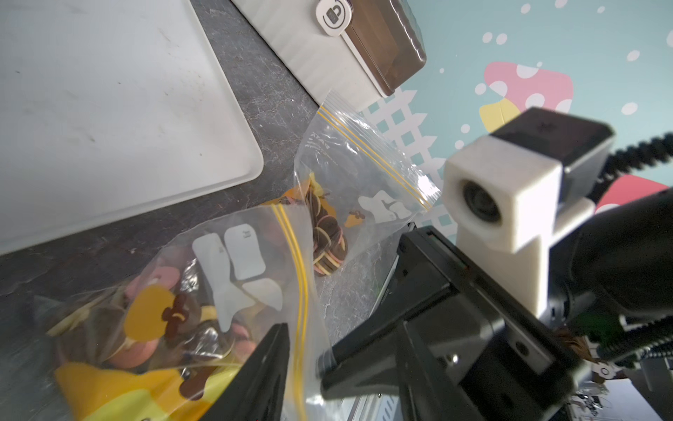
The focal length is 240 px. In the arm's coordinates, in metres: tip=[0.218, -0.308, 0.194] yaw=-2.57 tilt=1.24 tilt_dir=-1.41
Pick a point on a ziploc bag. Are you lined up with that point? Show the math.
Ziploc bag: pixel (157, 339)
Spot straight below the gripper: (173, 353)
Error right in the image ~ -0.037 m
Error up in the image ~ 0.003 m
Image right, in the arm's axes = (cos(yaw), sin(yaw)) = (cos(-2.57), sin(-2.57)) = (-0.841, -0.541)
Image up, in the arm's axes = (-sin(yaw), cos(yaw)) = (0.541, -0.841)
Move = error right * image right + error up * image up = -0.037 * (-0.841, -0.541) + 0.003 * (0.541, -0.841) = (0.033, 0.017) m
Goal = tip + move = (0.218, -0.308) + (0.033, 0.017) = (0.251, -0.291) m
Length of the move = sqrt(0.033**2 + 0.017**2) = 0.037 m
Lined up (within 0.02 m)? 0.037 >= 0.02, so no
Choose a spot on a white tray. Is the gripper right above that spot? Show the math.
White tray: pixel (127, 135)
Spot straight below the gripper: (173, 353)
Error right in the image ~ -0.097 m
Error up in the image ~ 0.158 m
Image right, in the arm's axes = (cos(yaw), sin(yaw)) = (cos(-2.57), sin(-2.57)) = (-0.841, -0.541)
Image up, in the arm's axes = (-sin(yaw), cos(yaw)) = (0.541, -0.841)
Move = error right * image right + error up * image up = -0.097 * (-0.841, -0.541) + 0.158 * (0.541, -0.841) = (0.167, -0.080) m
Goal = tip + move = (0.218, -0.308) + (0.167, -0.080) = (0.385, -0.388) m
Length of the move = sqrt(0.167**2 + (-0.080)**2) = 0.185 m
Lined up (within 0.02 m)? 0.185 >= 0.02, so no
